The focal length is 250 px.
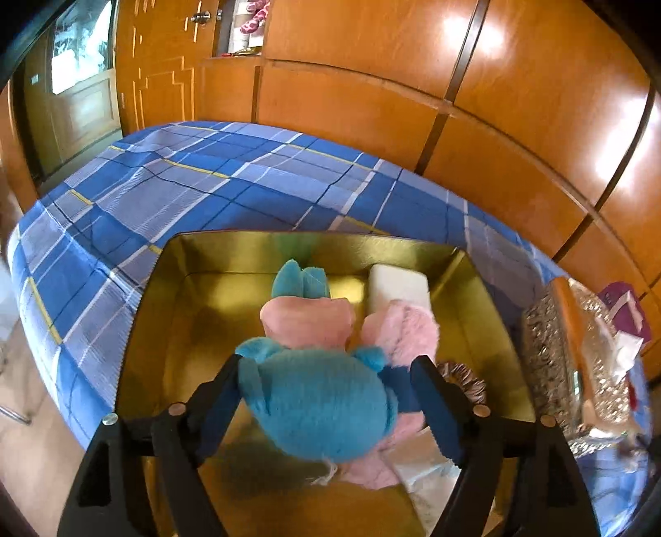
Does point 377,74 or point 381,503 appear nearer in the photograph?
point 381,503

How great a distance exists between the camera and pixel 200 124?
1.509 ft

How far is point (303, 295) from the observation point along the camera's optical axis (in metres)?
0.190

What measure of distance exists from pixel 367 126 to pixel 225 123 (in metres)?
0.324

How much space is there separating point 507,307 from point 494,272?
0.194ft

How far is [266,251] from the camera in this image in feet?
0.687

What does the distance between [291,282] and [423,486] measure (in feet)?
0.549

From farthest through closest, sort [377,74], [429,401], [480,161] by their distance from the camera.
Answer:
[480,161] > [377,74] > [429,401]

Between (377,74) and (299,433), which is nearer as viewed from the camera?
(299,433)

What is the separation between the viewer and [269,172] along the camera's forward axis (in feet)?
1.117

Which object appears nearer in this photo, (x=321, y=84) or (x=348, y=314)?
(x=348, y=314)

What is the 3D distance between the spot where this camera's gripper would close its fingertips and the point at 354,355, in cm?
1.6

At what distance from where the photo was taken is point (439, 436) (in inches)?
2.92

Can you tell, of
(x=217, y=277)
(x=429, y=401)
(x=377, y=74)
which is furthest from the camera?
(x=377, y=74)

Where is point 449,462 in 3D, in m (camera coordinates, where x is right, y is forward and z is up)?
(0.071, 0.111, -0.103)

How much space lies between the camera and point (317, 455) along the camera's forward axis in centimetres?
9.4

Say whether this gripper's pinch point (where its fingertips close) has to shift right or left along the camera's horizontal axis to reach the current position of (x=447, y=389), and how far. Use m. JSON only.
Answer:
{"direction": "right", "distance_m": 0.045}

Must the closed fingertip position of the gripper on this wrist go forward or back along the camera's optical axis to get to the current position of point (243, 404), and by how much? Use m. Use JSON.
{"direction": "forward", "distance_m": 0.030}

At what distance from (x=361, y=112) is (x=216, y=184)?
0.301 metres

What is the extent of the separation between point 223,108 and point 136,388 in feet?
2.106

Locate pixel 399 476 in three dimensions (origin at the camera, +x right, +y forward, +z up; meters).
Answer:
(0.040, 0.111, -0.106)

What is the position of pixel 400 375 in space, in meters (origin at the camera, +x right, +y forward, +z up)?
(0.044, 0.144, -0.053)

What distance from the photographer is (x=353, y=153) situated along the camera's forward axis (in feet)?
1.391

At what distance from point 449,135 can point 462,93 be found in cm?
9.0

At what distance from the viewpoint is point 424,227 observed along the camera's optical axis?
1.049 feet

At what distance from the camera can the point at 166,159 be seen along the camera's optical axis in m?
0.339

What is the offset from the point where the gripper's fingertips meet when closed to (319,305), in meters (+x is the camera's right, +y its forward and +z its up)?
(-0.006, 0.050, 0.023)
